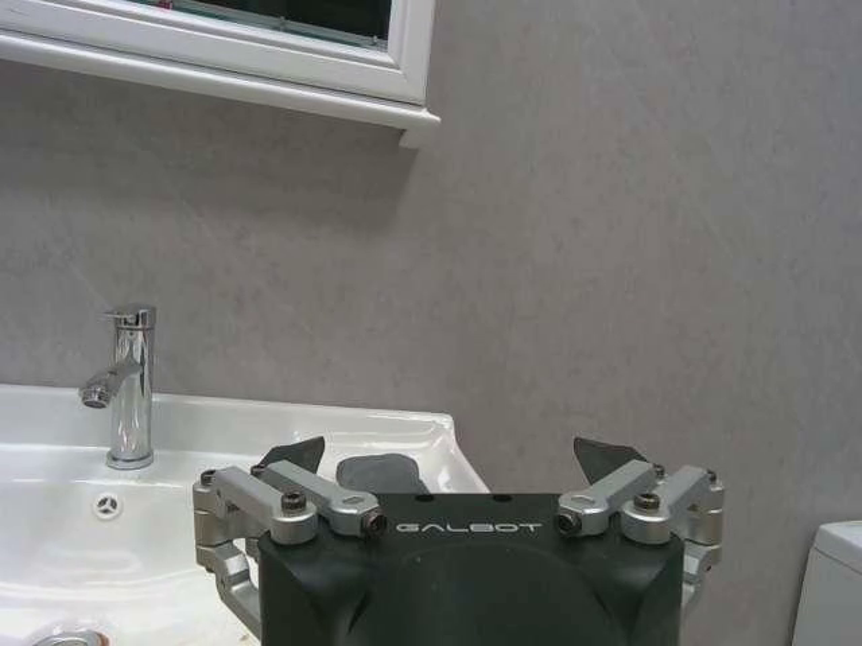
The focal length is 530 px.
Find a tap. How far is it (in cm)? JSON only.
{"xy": [109, 384], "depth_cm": 52.9}
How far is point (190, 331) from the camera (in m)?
0.692
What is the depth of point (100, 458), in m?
0.630
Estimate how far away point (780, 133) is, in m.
0.832
